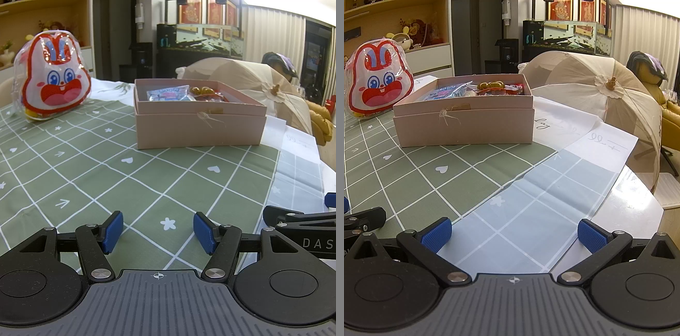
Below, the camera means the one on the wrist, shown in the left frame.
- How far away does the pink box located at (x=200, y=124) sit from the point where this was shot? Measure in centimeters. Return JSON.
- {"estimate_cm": 25.8}
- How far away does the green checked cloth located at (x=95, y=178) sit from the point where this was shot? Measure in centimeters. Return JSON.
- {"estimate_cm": 21.0}
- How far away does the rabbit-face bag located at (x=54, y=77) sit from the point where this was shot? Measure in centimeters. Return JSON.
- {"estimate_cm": 33.9}
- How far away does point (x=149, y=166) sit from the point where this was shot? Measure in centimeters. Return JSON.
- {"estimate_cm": 23.3}
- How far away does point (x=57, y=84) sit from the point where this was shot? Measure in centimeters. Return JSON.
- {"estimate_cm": 35.2}
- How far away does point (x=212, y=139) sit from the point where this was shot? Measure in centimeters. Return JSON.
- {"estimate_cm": 27.4}
